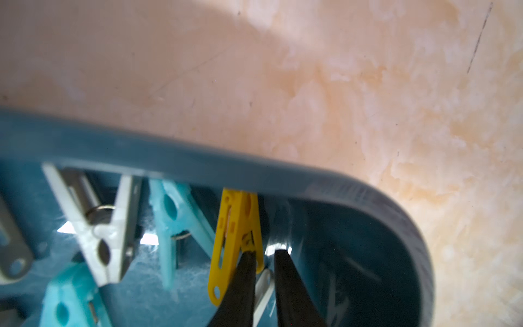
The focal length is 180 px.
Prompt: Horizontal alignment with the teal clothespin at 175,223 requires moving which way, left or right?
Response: Going by the photo, left.

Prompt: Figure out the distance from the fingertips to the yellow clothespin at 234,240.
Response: About 2.9 cm straight-line.

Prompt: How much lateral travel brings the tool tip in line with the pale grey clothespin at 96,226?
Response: Should be 6.9 cm left.

